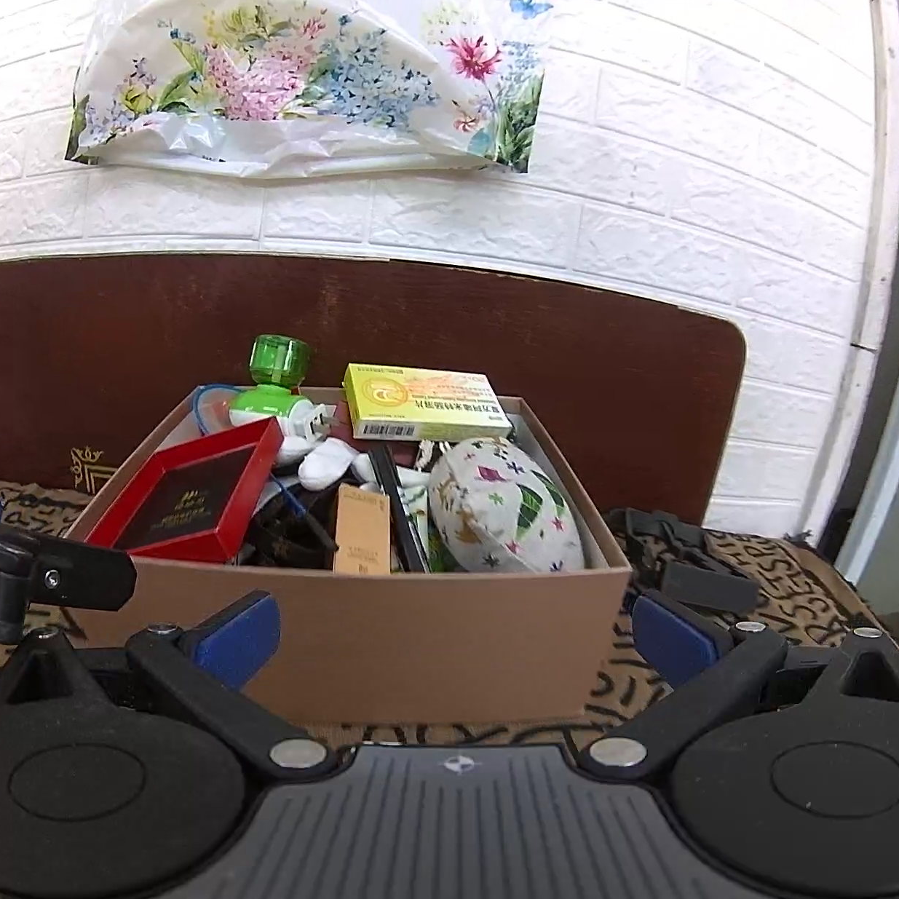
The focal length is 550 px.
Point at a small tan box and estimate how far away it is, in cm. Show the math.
Location: (361, 528)
Opposite edges: (335, 529), (390, 532)
Span in the image = sqrt((390 - 335)**2 + (532 - 529)**2) = 55 px
Physical span ~ 3.0 cm
Depth = focal length * physical span / span in the image = 550 * 3.0 / 55 = 30.0 cm
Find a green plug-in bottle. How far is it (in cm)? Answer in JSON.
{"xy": [274, 390], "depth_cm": 39.4}
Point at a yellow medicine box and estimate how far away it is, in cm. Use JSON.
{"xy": [426, 401], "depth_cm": 41.0}
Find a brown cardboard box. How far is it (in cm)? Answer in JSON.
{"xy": [445, 634], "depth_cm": 26.3}
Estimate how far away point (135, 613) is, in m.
0.24
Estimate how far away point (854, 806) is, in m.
0.04
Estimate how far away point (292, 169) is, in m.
0.42
